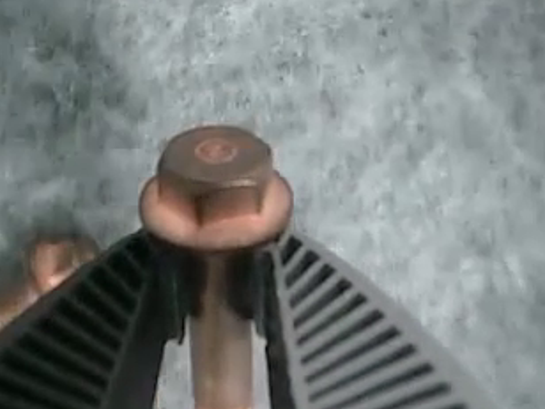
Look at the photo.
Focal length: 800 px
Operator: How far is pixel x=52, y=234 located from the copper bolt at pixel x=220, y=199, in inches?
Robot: 2.5 inches
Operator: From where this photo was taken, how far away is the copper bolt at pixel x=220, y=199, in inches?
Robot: That's 4.5 inches.
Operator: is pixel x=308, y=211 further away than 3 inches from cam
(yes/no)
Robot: yes
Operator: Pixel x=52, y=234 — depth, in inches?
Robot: Estimated at 6.5 inches.
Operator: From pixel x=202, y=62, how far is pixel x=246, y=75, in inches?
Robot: They're about 0.4 inches apart.
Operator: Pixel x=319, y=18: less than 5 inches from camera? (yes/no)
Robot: no
